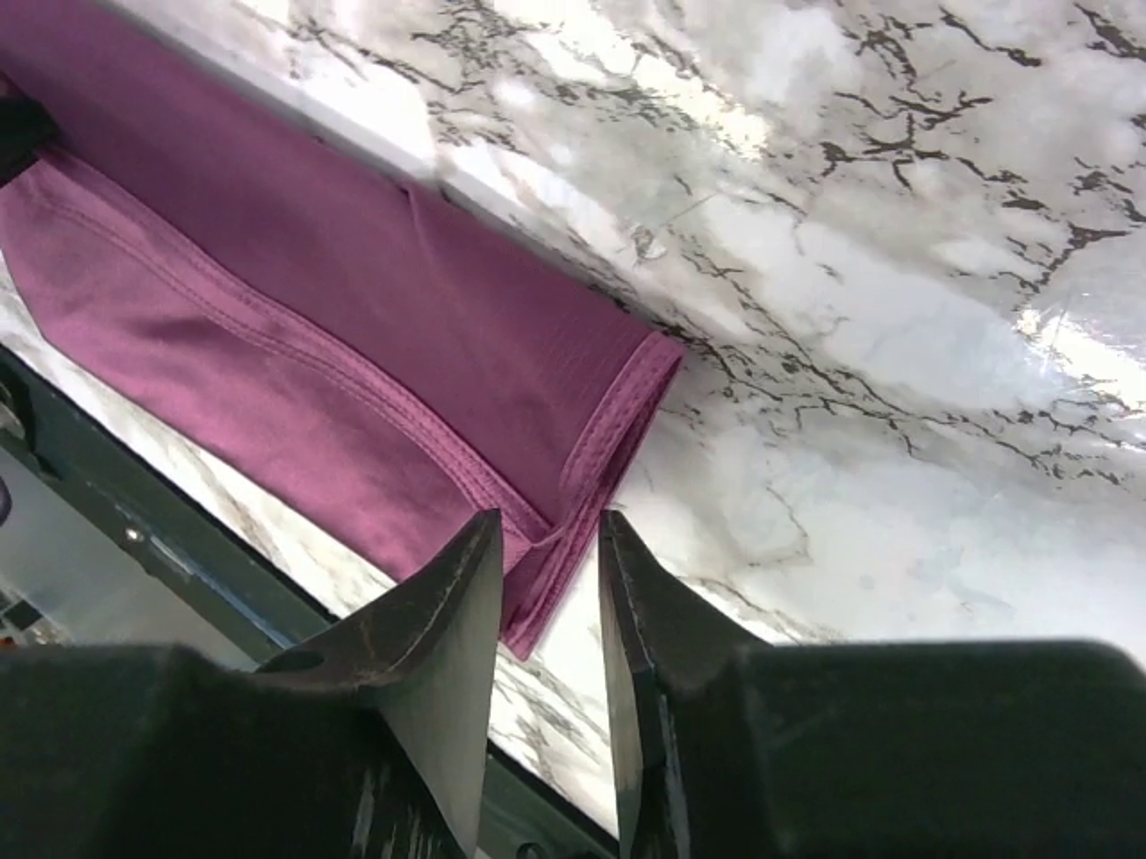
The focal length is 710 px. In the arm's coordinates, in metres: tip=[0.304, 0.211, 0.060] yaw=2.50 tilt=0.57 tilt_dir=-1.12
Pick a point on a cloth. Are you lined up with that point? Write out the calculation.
Cloth: at (319, 321)
Spot straight below the gripper: (597, 470)
Gap right in the image ≈ -0.106 m
Gap up in the image ≈ 0.007 m
Image right, in the arm's axes = (cos(yaw), sin(yaw)) = (cos(2.50), sin(2.50)) = (-0.801, 0.598)
Image up, in the arm's axes = (-sin(yaw), cos(yaw)) = (-0.598, -0.801)
Move = gap right · image right + gap up · image up = -0.106 · (-0.801, 0.598) + 0.007 · (-0.598, -0.801) = (0.081, -0.069) m
Target = tip + move = (0.304, 0.211) + (0.081, -0.069) = (0.385, 0.142) m
Distance to move = √(0.081² + (-0.069)²) = 0.106 m
Lined up (within 0.02 m)? 0.106 ≥ 0.02, so no
